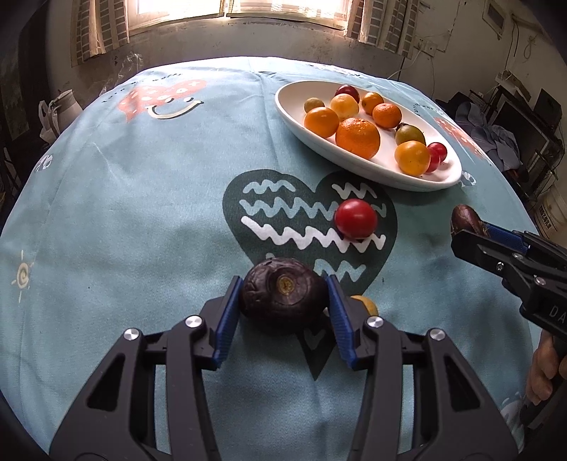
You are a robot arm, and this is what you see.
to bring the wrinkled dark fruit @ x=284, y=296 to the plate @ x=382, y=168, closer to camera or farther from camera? farther
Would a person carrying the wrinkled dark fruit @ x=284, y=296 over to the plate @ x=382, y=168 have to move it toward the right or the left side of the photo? right
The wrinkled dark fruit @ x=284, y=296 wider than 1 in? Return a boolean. true
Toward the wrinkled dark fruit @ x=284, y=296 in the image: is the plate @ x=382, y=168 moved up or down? down
